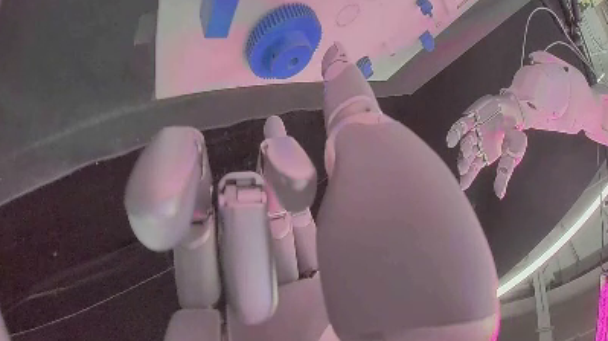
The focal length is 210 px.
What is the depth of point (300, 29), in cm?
13.5
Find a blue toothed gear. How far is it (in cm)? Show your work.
Pixel: (287, 37)
Edge pixels: (253, 72), (312, 13)
Size in pixels = √((312 - 253)² + (72 - 13)²) = 83 px
Real size ≈ 5.5 cm
Distance = focal length × real size / size in pixels = 210 × 5.5 / 83 = 13.9 cm
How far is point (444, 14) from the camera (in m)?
0.262
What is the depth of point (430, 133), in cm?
92.1
